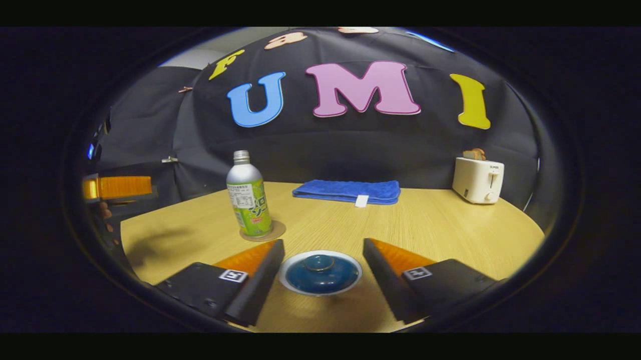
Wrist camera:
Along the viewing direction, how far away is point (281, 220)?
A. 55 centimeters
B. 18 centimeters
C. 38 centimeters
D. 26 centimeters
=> C. 38 centimeters
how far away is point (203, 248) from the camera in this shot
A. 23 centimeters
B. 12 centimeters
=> A. 23 centimeters
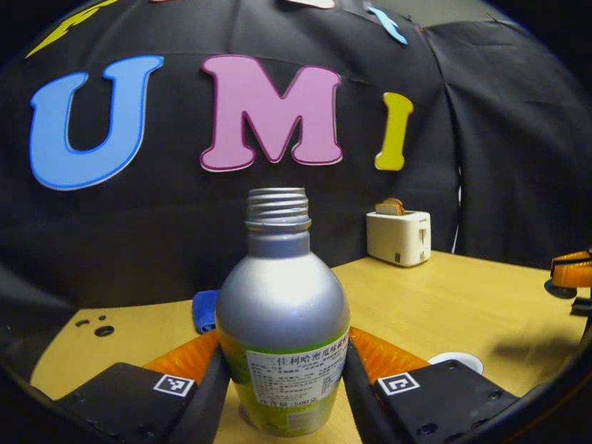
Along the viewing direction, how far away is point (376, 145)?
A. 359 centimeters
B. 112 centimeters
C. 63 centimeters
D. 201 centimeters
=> C. 63 centimeters
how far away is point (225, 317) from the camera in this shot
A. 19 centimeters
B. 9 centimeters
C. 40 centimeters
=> B. 9 centimeters
